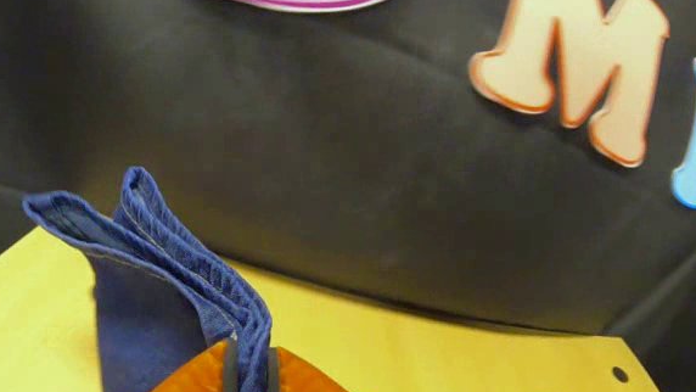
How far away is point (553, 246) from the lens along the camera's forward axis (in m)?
0.423

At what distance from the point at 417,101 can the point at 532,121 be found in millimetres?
122

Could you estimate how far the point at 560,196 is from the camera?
0.396 m

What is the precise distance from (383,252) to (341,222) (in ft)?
0.213

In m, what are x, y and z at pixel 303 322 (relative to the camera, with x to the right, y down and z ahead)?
(-0.043, 0.156, 0.403)

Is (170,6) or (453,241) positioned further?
(453,241)

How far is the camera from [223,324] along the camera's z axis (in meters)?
0.140

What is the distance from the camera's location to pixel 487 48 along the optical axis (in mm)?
327

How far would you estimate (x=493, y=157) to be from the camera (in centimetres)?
37.9

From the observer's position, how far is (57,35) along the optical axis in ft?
0.984

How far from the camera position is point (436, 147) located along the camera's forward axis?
0.378m

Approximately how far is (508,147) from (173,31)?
356 millimetres

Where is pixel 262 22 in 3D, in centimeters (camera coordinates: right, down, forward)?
(-7.1, -18.1, 31.7)

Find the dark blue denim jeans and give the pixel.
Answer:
(163, 280)

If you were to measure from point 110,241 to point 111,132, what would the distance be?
293 millimetres

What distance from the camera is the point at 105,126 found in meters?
0.362

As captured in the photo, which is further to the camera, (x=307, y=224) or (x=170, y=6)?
(x=307, y=224)
